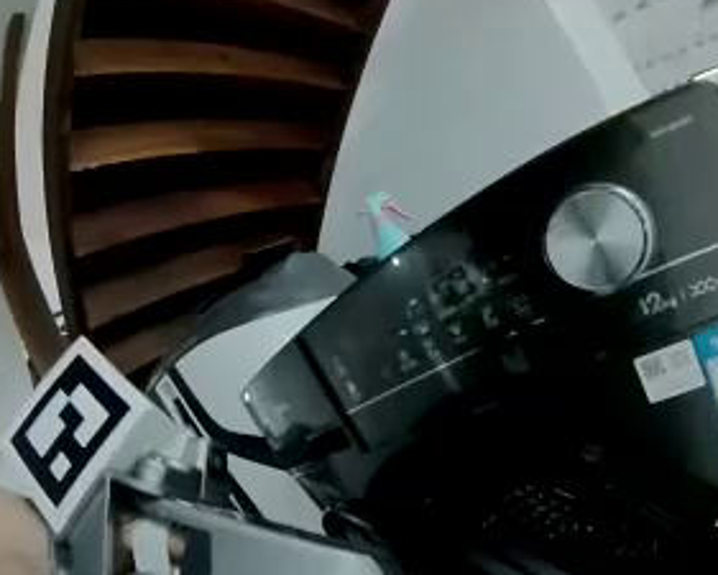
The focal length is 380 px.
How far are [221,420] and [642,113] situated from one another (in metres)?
0.861

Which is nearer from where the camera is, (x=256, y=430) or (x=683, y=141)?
(x=683, y=141)

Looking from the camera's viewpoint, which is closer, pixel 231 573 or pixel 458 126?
pixel 231 573

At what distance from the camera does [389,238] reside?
715mm

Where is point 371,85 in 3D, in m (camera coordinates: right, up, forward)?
(0.009, 0.938, 1.904)

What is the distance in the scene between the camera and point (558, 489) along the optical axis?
24.5 centimetres

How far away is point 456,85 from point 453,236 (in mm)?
1689

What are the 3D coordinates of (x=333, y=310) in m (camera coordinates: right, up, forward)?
(-0.022, -0.019, 0.357)

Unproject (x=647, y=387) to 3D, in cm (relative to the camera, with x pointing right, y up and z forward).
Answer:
(17.6, -5.3, 19.0)

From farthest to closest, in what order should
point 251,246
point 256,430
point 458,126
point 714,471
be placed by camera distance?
point 251,246
point 458,126
point 256,430
point 714,471

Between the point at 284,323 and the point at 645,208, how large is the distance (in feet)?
2.380

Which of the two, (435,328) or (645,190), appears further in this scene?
(435,328)

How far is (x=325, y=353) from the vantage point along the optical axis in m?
0.377

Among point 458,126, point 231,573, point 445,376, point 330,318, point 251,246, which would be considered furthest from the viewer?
point 251,246

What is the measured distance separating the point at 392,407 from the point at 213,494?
170mm

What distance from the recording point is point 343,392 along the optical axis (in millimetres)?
374

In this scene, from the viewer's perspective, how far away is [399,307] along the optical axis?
1.010ft

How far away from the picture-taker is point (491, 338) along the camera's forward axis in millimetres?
260

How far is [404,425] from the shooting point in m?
0.331

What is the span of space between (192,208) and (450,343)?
163.7cm

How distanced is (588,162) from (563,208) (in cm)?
3.3

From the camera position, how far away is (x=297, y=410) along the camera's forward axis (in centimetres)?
44.0

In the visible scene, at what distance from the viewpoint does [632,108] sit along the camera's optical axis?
0.623 feet
